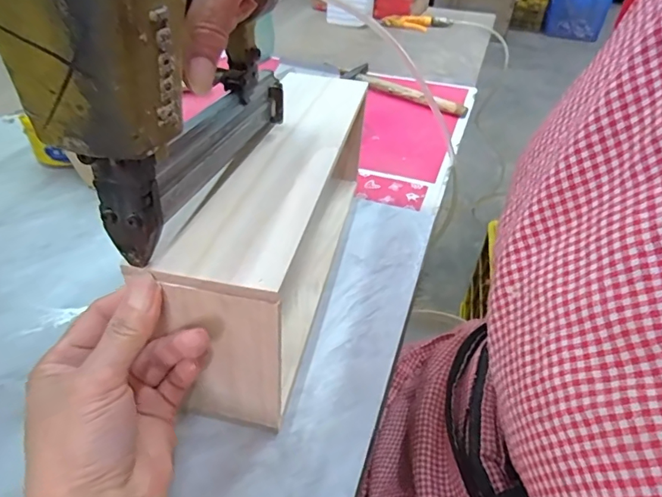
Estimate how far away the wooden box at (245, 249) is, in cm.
40.8
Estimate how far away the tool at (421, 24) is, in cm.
131.0
